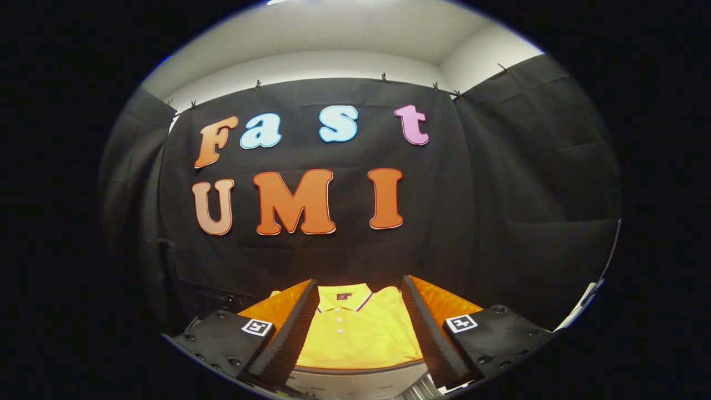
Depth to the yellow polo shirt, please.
29.5 cm.
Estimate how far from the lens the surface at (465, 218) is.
96.6 cm.
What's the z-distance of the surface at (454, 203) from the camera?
95.9 cm.
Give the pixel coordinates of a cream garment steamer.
Can't see any cream garment steamer.
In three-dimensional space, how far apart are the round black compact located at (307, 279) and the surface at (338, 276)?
No round black compact visible.
